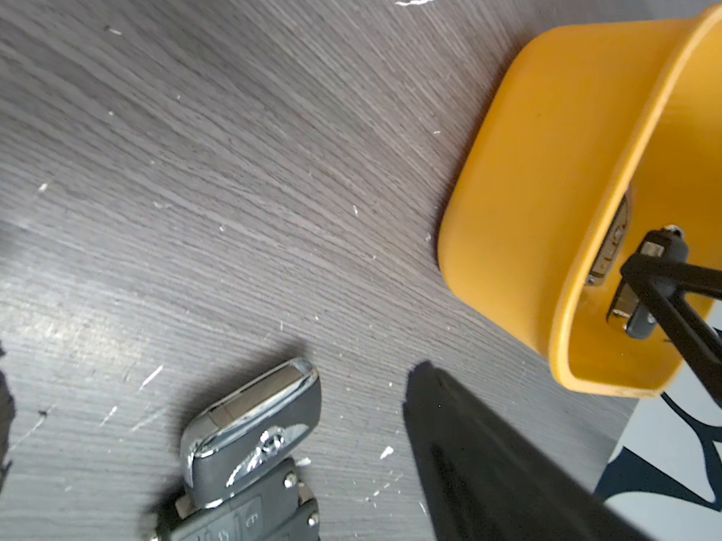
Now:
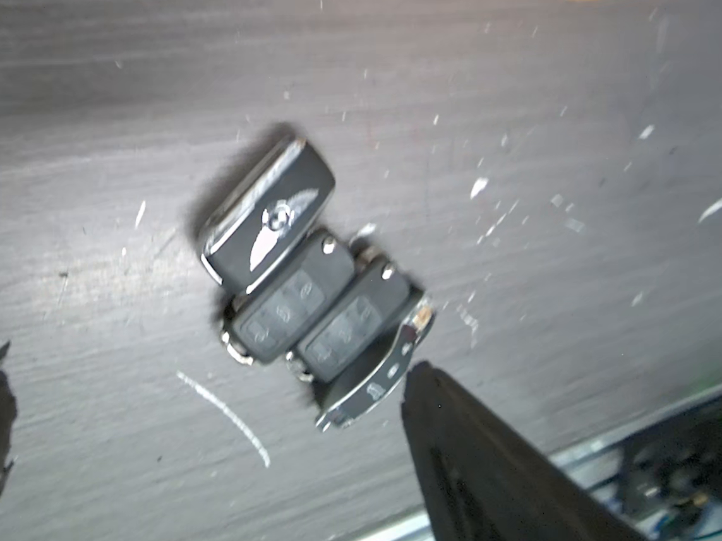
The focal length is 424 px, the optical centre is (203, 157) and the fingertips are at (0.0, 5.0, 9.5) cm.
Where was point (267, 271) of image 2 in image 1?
[236, 491]
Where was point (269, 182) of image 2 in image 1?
[281, 403]
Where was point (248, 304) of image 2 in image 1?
[198, 516]
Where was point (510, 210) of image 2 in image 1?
[395, 480]
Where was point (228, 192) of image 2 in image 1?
[234, 388]
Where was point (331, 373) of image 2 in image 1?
out of view
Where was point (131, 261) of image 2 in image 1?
[113, 422]
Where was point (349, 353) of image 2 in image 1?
out of view
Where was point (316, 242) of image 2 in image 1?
[281, 473]
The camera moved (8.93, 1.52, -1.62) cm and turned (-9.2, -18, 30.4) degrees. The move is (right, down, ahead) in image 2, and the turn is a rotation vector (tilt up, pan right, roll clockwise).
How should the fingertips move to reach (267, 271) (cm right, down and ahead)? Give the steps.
In image 1: (236, 491)
Lens distortion: small
Without the rotation = (236, 491) rotated by (9.2, 18, -30.4) degrees = (520, 334)
Shift in x = 520 − 267 = 253 px
Pixels from centre = 520 − 203 = 317 px
Depth = (focal length × move right − pixels from centre × move ahead) / shift = (424 × 8.93 − 317 × (-1.62)) / 253 = (3786.32 − (-513.54)) / 253 = 4299.86 / 253 = 17.0 cm
Right of the camera ≈ 2.6 cm
Down from the camera ≈ 4.3 cm
Offset = (right, down, depth) − fingertips = (2.6, 4.3, 17.0) − (0.0, 5.0, 9.5) = (2.6, -0.7, 7.5) cm
Between the fingers? no
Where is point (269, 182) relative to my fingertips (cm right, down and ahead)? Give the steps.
In image 1: (281, 403)
Lens distortion: small
Without the rotation = (281, 403) rotated by (9.2, 18, -30.4) degrees = (528, 239)
Shift in x = 528 − 269 = 259 px
Pixels from centre = 528 − 203 = 325 px
Depth = (focal length × move right − pixels from centre × move ahead) / shift = (424 × 8.93 − 325 × (-1.62)) / 259 = (3786.32 − (-526.5)) / 259 = 4312.82 / 259 = 16.7 cm
Right of the camera = (x − centre x) × depth / focal length = (269 − 203) × 16.7 / 424 = 2.6 cm
Down from the camera = (y − centre y) × depth / focal length = (182 − 157) × 16.7 / 424 = 1.0 cm
Offset = (right, down, depth) − fingertips = (2.6, 1.0, 16.7) − (0.0, 5.0, 9.5) = (2.6, -4.0, 7.2) cm
Between the fingers? no
